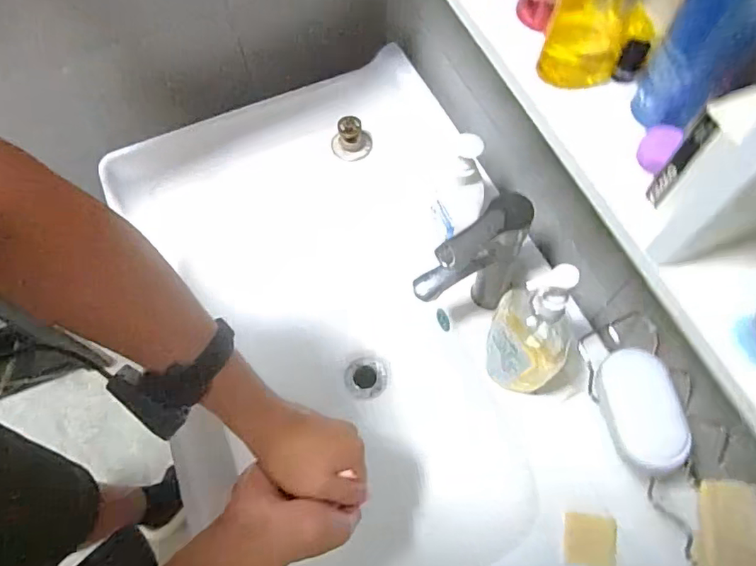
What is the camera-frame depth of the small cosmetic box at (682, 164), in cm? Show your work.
Edges: (714, 119), (646, 199)
Physical span across the view ~ 5.3 cm
Apparent span = sqrt((714 - 646)**2 + (199 - 119)**2) = 105 px
Focal length ~ 520 px
Distance from the camera = focal length * physical span / apparent span = 520 * 5.3 / 105 = 26.2 cm
